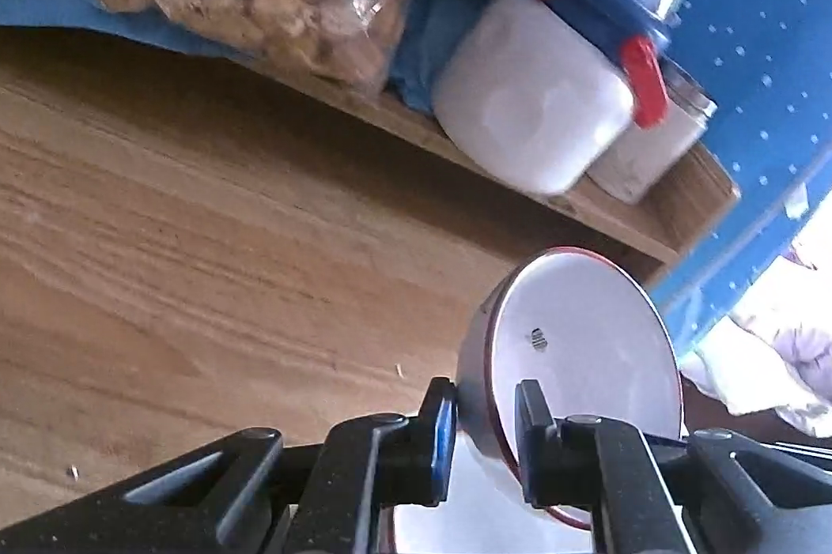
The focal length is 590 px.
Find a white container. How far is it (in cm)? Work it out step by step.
Location: (527, 99)
Edges: (463, 40), (596, 158)
Size in the image = √((596 − 463)² + (158 − 40)²) = 178 px
Actual size ≈ 10.7 cm
Depth = focal length × actual size ÷ size in the image = 590 × 10.7 ÷ 178 = 35.5 cm
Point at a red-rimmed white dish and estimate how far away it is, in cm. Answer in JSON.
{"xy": [571, 323], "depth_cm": 18.6}
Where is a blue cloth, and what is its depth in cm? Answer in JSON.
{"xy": [808, 27], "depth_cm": 44.2}
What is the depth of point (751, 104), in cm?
49.4
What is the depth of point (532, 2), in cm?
31.4
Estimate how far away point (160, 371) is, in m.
0.207
